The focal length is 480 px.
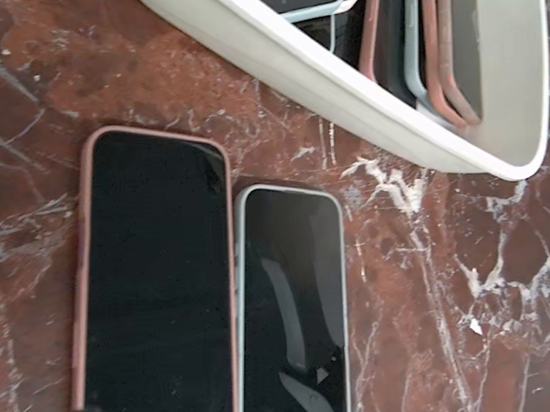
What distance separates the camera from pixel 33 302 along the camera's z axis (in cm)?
22.5

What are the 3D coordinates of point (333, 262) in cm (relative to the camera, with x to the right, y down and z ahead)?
(3.9, 3.2, 30.2)

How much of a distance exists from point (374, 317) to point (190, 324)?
0.136 metres

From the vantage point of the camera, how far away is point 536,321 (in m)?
0.440

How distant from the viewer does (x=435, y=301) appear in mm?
364

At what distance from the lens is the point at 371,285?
1.091 ft

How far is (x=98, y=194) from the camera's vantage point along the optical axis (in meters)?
0.237

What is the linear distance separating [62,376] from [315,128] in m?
0.194

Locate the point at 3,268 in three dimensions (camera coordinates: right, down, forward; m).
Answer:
(-0.111, 0.023, 0.221)

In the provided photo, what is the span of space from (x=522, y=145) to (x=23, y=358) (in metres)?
0.339

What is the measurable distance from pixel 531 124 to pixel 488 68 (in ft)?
0.264

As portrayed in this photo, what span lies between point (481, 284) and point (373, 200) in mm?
135

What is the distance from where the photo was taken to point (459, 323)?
376 mm

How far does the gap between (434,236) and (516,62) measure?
165 mm

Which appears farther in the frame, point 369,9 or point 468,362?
point 468,362

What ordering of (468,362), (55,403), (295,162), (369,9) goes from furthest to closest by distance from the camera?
(468,362)
(369,9)
(295,162)
(55,403)

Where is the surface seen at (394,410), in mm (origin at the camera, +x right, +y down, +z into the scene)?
(82, 127, 325)

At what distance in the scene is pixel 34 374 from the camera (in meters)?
0.222

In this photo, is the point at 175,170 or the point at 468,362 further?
the point at 468,362

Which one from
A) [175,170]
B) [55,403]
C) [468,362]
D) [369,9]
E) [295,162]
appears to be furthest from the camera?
[468,362]

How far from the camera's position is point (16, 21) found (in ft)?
0.777

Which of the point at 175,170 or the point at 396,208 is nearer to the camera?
the point at 175,170

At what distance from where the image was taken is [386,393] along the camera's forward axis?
0.324m
